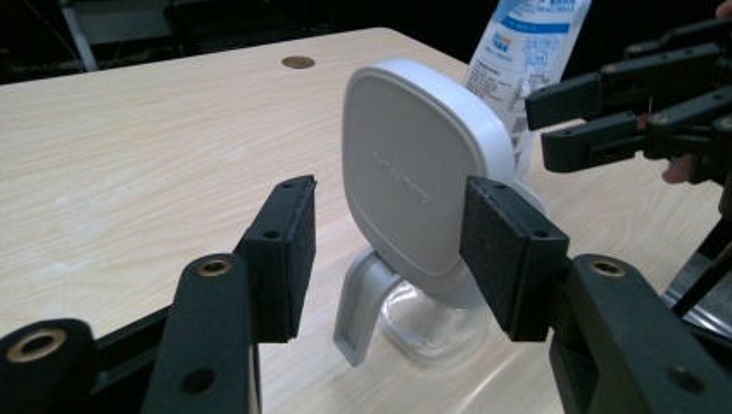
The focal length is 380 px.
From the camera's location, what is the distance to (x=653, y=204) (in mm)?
386

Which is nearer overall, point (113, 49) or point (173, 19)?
point (173, 19)

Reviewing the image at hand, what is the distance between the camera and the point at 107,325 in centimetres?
23.4

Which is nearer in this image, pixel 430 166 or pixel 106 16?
pixel 430 166

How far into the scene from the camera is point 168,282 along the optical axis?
10.26 inches

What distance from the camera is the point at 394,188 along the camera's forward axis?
145 millimetres

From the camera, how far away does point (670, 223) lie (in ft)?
1.197

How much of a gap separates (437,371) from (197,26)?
1268 mm

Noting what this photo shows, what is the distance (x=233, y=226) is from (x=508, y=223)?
0.264 meters

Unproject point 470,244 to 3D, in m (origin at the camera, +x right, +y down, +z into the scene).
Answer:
(0.028, 0.010, 0.102)

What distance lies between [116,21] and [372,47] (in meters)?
1.317

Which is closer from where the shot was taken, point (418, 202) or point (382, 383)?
point (418, 202)

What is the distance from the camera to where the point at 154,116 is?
1.352ft

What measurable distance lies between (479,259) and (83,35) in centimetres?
179.0

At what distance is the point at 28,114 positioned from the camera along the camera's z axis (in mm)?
392

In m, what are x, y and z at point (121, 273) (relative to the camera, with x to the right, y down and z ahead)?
(-0.172, 0.047, 0.262)

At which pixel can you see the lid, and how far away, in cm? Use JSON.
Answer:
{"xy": [415, 173], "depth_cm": 13.2}

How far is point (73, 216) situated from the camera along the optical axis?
0.296 metres
